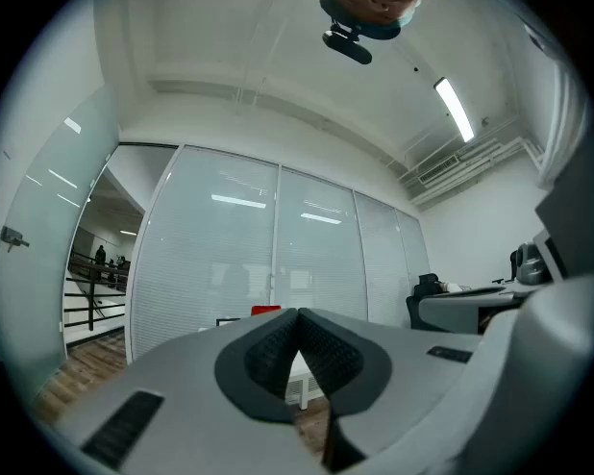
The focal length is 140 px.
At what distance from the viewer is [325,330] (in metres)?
0.08

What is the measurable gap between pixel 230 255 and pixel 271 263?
1.083 feet

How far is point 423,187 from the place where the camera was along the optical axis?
269.5cm

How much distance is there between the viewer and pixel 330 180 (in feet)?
5.72

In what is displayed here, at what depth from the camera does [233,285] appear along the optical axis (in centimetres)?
98.0

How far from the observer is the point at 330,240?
1463 mm

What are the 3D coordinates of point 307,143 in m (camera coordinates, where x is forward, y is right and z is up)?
(1.850, 0.145, 1.337)

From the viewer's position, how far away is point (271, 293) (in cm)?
106.4

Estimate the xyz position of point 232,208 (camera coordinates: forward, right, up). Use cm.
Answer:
(115.0, -54.7, 24.8)

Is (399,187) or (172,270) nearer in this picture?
(172,270)

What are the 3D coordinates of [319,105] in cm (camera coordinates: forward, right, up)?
(166.4, 33.2, 193.0)

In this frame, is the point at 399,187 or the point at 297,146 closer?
the point at 297,146

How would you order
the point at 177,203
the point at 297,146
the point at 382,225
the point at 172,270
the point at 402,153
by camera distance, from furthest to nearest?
the point at 402,153 → the point at 382,225 → the point at 297,146 → the point at 177,203 → the point at 172,270

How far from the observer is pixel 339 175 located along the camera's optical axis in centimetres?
190.9

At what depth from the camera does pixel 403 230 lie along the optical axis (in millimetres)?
2246

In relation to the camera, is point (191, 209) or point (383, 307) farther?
point (383, 307)

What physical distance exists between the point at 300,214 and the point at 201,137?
4.590 feet

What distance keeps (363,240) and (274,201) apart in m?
1.15

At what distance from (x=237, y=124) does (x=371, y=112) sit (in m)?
1.99

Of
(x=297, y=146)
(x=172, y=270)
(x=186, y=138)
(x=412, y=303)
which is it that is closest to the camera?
(x=172, y=270)

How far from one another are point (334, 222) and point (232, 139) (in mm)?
1496

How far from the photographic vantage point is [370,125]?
1890 mm

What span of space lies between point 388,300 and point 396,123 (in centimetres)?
278.2
